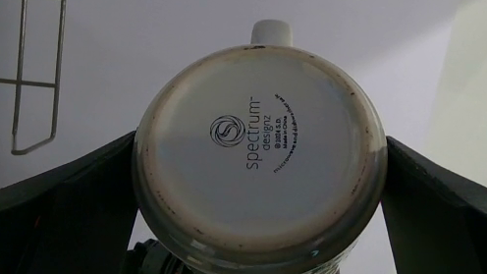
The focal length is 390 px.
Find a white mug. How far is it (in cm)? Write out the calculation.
Location: (261, 146)
Endpoints: (182, 260), (342, 70)
Size in the image = sqrt((342 - 182)**2 + (260 - 70)**2) = 248 px
Real size ~ 7.1 cm
Depth = focal length * real size / size in the image = 390 * 7.1 / 248 = 11.2 cm
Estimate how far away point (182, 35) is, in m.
0.730
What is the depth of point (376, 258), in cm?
91.8
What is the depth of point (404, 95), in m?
0.823
